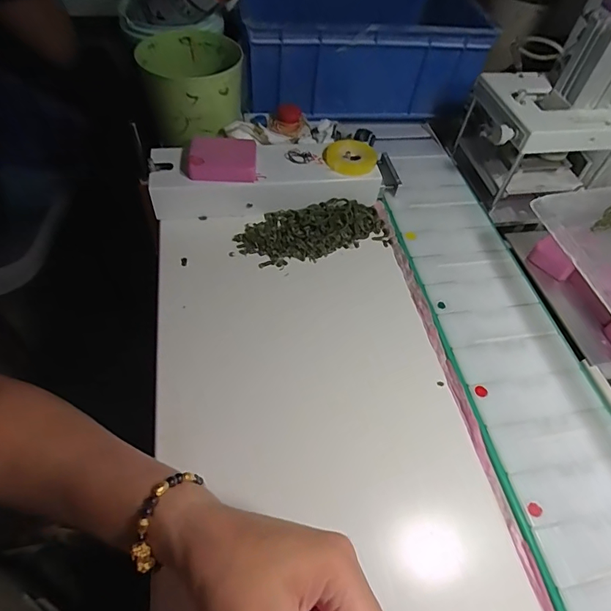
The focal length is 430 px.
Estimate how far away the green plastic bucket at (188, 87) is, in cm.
49.5
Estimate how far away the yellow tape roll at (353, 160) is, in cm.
49.7
